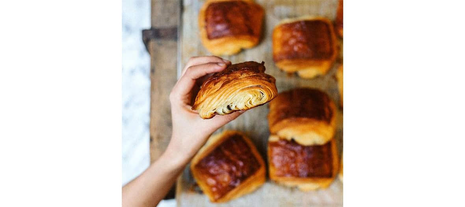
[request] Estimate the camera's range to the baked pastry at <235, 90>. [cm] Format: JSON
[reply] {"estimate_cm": 39.6}
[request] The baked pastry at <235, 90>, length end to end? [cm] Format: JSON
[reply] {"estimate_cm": 10.5}
